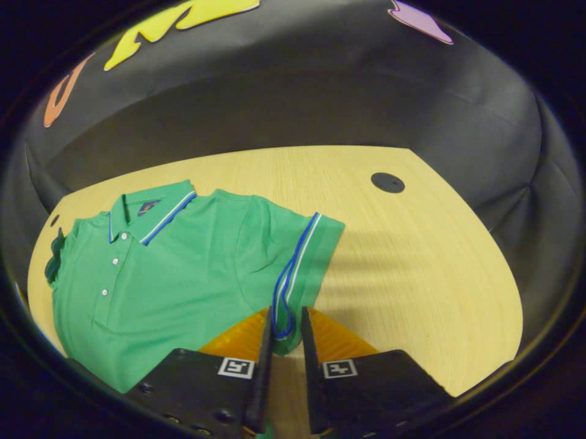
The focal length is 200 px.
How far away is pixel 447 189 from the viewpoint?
26.3 centimetres

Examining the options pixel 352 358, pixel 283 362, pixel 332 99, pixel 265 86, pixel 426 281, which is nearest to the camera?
pixel 352 358

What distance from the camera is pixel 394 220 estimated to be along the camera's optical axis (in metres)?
0.212

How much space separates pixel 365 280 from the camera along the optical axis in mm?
157

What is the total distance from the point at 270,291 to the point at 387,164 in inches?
12.36

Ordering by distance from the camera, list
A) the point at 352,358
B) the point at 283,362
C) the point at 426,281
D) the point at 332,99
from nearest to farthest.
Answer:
the point at 352,358 < the point at 283,362 < the point at 426,281 < the point at 332,99

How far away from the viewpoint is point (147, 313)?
0.388 ft

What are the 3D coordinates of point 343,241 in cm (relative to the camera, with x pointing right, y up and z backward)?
(5.1, -2.5, -19.1)

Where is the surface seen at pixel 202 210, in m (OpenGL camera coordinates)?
(-0.112, 0.013, -0.226)

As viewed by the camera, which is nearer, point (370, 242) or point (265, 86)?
point (370, 242)

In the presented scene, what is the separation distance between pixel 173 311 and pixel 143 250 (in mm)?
100

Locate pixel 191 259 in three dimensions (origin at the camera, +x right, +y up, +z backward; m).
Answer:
(-0.099, -0.044, -0.168)

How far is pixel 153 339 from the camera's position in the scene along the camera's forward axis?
0.100m

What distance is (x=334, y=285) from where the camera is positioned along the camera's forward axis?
15.5 centimetres

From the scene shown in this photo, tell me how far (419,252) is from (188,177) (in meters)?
0.362

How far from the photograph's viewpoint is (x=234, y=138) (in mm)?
335

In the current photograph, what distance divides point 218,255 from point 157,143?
0.325 m

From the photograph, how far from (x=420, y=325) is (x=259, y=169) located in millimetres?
315

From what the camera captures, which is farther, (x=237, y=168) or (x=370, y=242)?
(x=237, y=168)

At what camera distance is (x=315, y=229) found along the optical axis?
7.97 inches

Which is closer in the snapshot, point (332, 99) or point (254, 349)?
point (254, 349)

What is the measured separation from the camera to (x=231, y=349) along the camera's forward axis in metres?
0.075

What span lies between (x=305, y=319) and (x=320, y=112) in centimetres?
35.2
